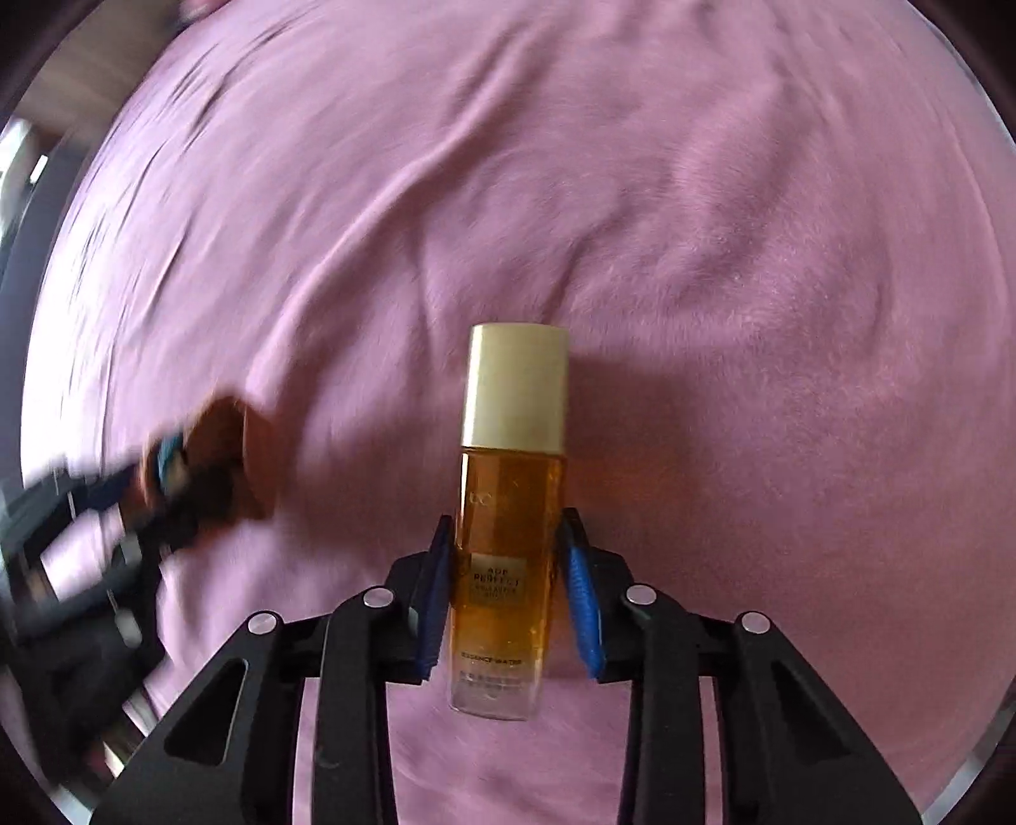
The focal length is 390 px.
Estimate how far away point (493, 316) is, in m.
0.13
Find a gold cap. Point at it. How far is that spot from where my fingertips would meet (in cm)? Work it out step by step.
Where the fingertips would meet: pixel (508, 534), depth ≈ 12.9 cm
Gold cap: pixel (516, 391), depth ≈ 10.4 cm
Forward = object depth − fingertip depth = 10.4 − 12.9 = -2.5 cm
Right of the fingertips ≈ 0.2 cm
Down from the fingertips ≈ -4.6 cm
Distance = √(forward² + right² + down²) = √((-2.5)² + 0.2² + (-4.6)²) = 5.2 cm
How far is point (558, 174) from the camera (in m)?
0.12
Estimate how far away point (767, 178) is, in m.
0.10
